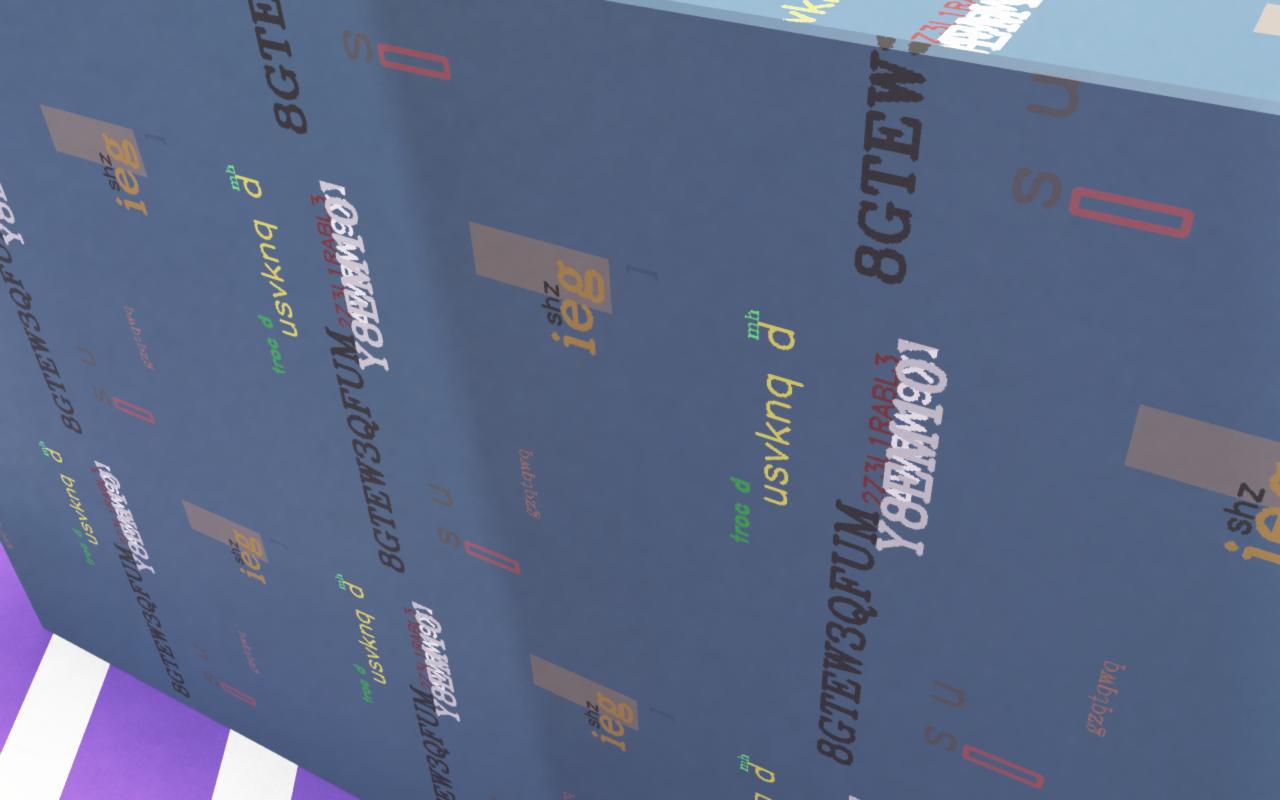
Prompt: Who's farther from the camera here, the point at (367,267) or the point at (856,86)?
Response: point at (367,267)

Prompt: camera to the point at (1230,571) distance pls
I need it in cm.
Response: 13.0

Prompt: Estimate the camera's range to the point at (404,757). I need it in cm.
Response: 26.0

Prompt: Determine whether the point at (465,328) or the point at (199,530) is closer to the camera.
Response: point at (465,328)

